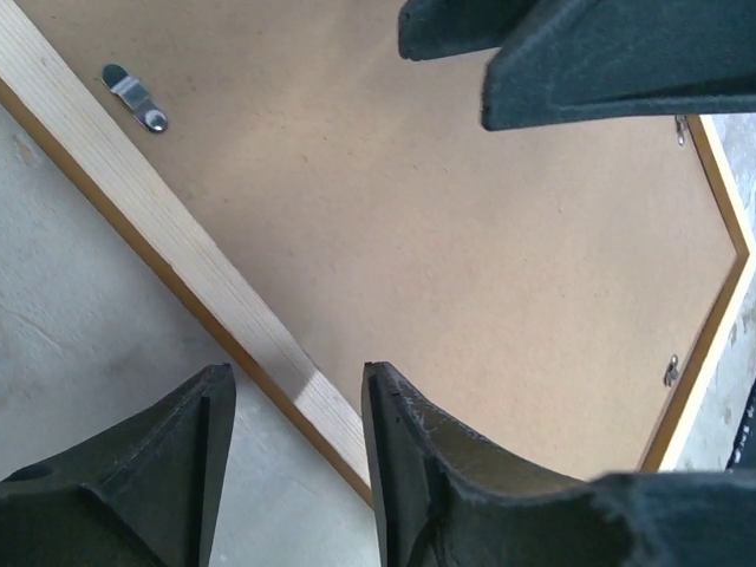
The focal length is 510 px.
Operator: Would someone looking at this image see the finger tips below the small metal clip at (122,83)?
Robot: Yes
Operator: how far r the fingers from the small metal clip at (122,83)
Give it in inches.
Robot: Roughly 3.9 inches
